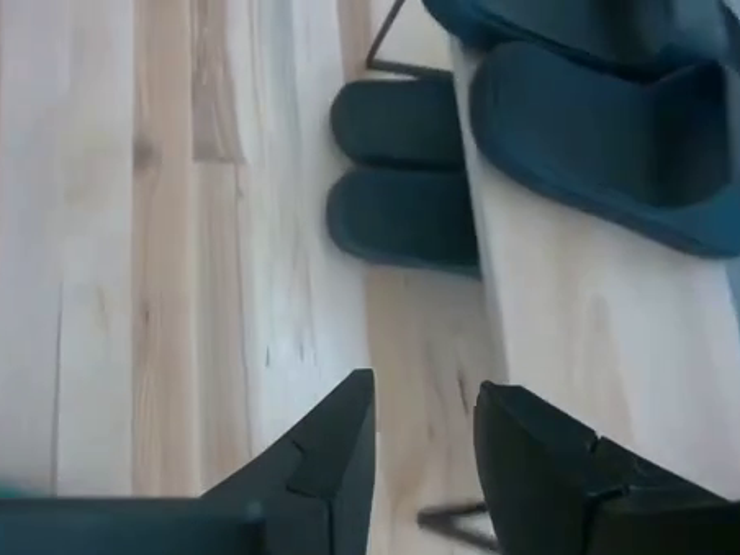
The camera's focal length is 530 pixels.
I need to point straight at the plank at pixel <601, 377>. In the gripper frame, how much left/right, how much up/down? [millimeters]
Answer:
127 to the right, 101 down
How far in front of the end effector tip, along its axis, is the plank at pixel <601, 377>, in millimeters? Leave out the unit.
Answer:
185
